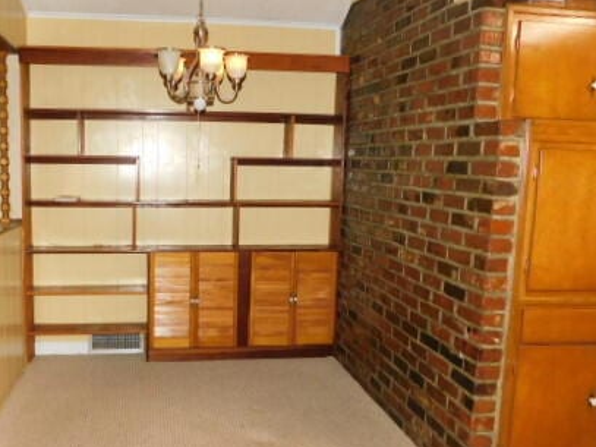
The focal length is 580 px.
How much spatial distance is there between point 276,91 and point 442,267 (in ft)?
7.53

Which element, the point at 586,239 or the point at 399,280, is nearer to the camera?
the point at 586,239

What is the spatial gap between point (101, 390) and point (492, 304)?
244 cm

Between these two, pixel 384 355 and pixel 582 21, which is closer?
pixel 582 21

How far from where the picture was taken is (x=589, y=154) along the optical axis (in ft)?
8.65

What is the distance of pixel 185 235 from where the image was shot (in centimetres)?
455

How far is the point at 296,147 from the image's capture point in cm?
471

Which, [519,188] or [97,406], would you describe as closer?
[519,188]

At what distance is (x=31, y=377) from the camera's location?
3770 millimetres

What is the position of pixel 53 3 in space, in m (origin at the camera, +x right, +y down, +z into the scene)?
(-1.75, -1.57, 4.07)

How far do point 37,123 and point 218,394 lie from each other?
2.42 meters

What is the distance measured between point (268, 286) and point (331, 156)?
119cm

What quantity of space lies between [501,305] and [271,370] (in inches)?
80.0

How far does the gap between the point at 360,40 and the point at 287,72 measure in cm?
66

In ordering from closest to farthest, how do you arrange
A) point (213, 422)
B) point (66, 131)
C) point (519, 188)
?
point (519, 188), point (213, 422), point (66, 131)

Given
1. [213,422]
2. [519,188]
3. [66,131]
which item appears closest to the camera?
[519,188]

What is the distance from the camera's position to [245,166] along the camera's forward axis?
4.61 meters

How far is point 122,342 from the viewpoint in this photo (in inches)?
171

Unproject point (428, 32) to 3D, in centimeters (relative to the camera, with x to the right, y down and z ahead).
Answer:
(65, -97, 311)

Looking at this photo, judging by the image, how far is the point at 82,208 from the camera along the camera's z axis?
4333 mm

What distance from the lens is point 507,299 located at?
2604mm

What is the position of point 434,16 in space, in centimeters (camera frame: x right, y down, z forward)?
(67, -103, 305)

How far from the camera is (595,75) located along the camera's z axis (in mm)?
2711
